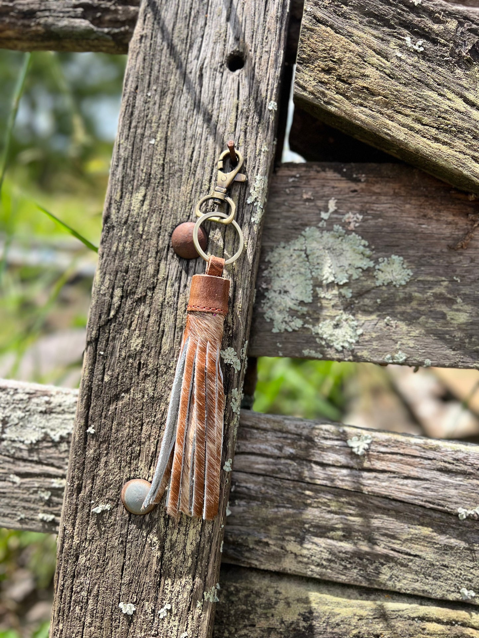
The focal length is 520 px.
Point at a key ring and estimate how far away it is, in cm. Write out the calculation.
Position in the image: (225, 218)
Edge pixels: (196, 222), (241, 252)
Size in pixels = √((241 − 196)² + (252 − 222)²) = 54 px
True size ≈ 2.9 cm
Depth = focal length × true size / size in pixels = 520 × 2.9 / 54 = 27.9 cm
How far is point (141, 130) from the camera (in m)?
0.30
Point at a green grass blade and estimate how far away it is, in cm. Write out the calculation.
Position in the image: (68, 229)
Edge pixels: (36, 204), (97, 251)
Size in pixels = √((97 − 36)² + (251 − 204)²) = 77 px
True size ≈ 5.1 cm
Depth = focal length × true size / size in pixels = 520 × 5.1 / 77 = 34.4 cm
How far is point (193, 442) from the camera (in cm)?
27.2
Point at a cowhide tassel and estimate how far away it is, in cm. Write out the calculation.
Position in the image: (195, 406)
Edge pixels: (183, 512), (214, 257)
Size in pixels = √((214 − 183)² + (512 − 257)²) = 257 px
True size ≈ 13.4 cm
Depth = focal length × true size / size in pixels = 520 × 13.4 / 257 = 27.1 cm
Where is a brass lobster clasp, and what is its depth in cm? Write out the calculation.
Position in the image: (223, 188)
Edge pixels: (212, 220), (236, 150)
Size in pixels = √((236 − 212)² + (220 − 150)²) = 74 px
True size ≈ 4.1 cm
Depth = focal length × true size / size in pixels = 520 × 4.1 / 74 = 28.8 cm
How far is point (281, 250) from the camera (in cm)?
32.0
